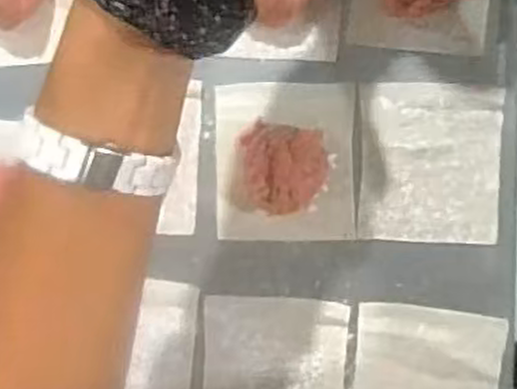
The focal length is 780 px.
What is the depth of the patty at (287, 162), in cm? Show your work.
Endpoints: (234, 167), (329, 167)
True size ≈ 5.0 cm
Apparent size = 329 − 234 = 95 px
Distance from the camera = focal length × true size / apparent size = 780 × 5.0 / 95 = 41.1 cm
